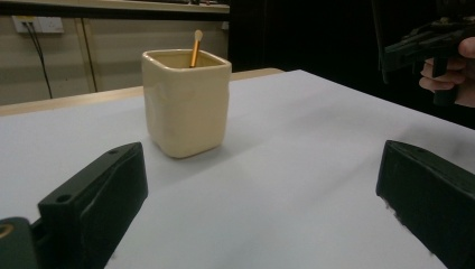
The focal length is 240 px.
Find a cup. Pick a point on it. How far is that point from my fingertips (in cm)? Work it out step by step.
Where the fingertips would meet: pixel (260, 148), depth ≈ 11.2 cm
Cup: pixel (186, 101), depth ≈ 24.6 cm
Forward = object depth - fingertip depth = 24.6 - 11.2 = 13.4 cm
Right of the fingertips ≈ -6.2 cm
Down from the fingertips ≈ -4.0 cm
Distance = sqrt(forward^2 + right^2 + down^2) = sqrt(13.4^2 + (-6.2)^2 + (-4.0)^2) = 15.3 cm
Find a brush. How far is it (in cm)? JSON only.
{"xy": [195, 47], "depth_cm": 30.4}
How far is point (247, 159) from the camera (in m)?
0.303
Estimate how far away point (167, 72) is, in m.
0.231
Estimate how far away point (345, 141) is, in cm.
37.1
